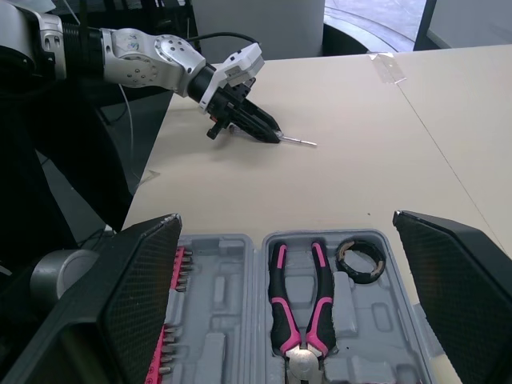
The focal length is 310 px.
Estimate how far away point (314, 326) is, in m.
0.245
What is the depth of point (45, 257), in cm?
38.4
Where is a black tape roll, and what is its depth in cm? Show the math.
Position in the image: (362, 278)
Opposite edges: (340, 245), (380, 275)
Apparent span = √((380 − 340)² + (275 − 245)²) = 50 px
Real span ≈ 4.4 cm
Depth = focal length × real span ÷ apparent span = 310 × 4.4 ÷ 50 = 27.3 cm
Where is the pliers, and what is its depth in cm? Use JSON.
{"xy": [302, 362], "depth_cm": 23.1}
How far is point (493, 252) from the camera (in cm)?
6.6
